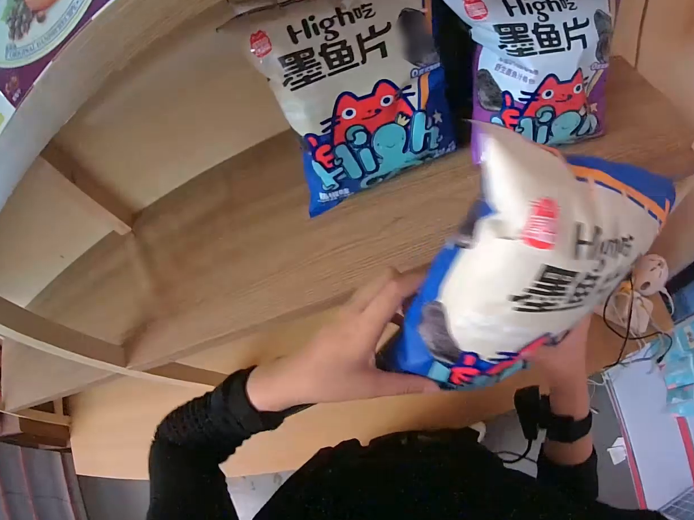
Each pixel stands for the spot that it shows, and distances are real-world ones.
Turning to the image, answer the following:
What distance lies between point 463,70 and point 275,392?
0.37 m

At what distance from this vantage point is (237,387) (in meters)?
0.28

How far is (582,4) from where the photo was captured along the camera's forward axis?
0.20 m

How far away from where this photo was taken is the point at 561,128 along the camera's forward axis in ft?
0.99

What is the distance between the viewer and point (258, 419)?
0.27 meters

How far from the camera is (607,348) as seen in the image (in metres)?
0.80

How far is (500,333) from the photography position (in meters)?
0.19

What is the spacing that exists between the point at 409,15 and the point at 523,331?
0.912ft

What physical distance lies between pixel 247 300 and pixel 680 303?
1.65m

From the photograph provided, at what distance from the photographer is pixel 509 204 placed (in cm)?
14.1

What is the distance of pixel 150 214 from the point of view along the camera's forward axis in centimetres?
54.3

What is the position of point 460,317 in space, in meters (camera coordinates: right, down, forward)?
(0.067, 0.034, 0.196)

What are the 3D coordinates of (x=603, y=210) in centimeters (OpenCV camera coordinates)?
(14.3, -2.9, 15.5)

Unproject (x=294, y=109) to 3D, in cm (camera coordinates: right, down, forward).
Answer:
(-5.3, -13.6, 29.6)

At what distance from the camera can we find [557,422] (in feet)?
0.99
